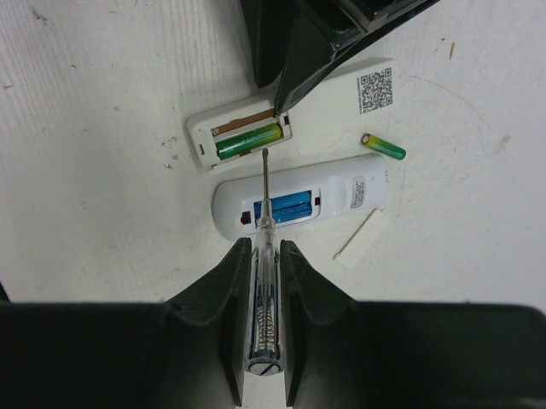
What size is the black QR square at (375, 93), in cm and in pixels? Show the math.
Actual size ≈ 2.5 cm
Edge pixels: (374, 72), (376, 109)
Size in pixels = √((376 − 374)² + (109 − 72)²) = 37 px
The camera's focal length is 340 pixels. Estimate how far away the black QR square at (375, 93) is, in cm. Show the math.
Distance = focal length × actual size / size in pixels = 340 × 2.5 / 37 = 23.0 cm
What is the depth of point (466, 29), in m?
0.263
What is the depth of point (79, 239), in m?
0.218
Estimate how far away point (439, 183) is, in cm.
32.5
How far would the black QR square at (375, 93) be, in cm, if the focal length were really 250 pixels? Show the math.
Distance = focal length × actual size / size in pixels = 250 × 2.5 / 37 = 16.9 cm
